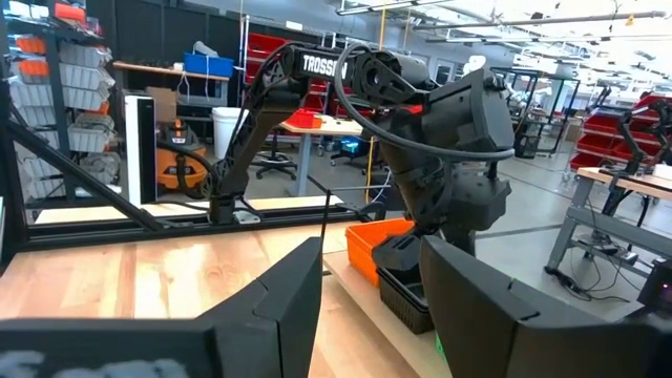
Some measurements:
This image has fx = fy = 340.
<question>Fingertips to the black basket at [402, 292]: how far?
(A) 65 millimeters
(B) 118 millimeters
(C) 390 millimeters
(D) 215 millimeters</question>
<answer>(C) 390 millimeters</answer>
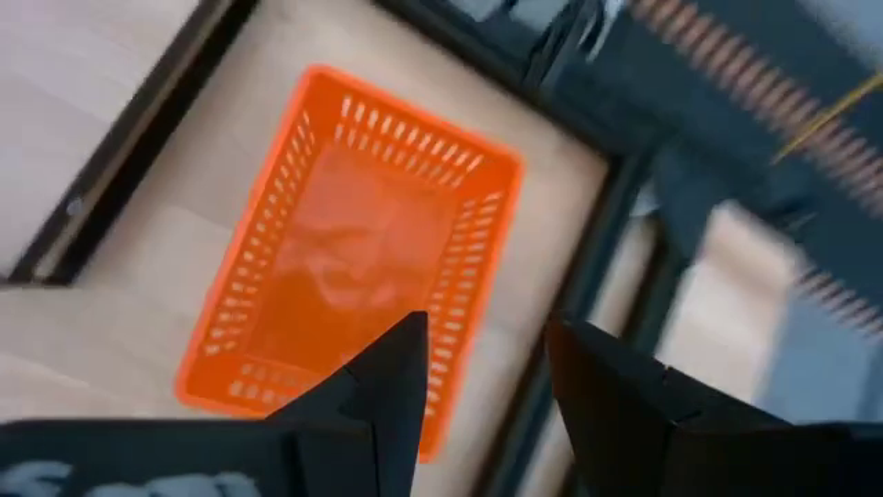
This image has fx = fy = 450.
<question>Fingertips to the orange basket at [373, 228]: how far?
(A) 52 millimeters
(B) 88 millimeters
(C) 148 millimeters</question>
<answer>(C) 148 millimeters</answer>
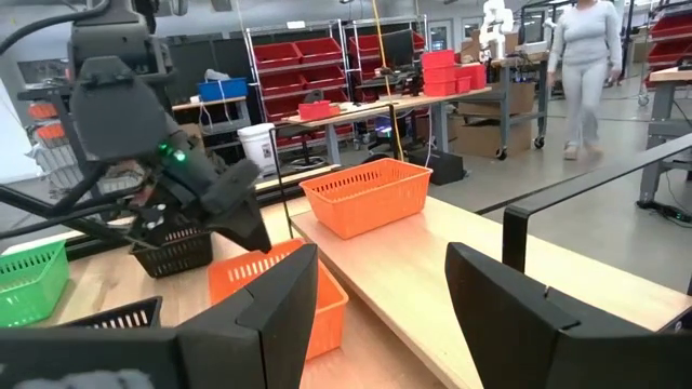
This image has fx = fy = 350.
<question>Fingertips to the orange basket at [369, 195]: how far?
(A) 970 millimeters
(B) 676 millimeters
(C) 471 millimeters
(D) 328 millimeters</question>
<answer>(D) 328 millimeters</answer>
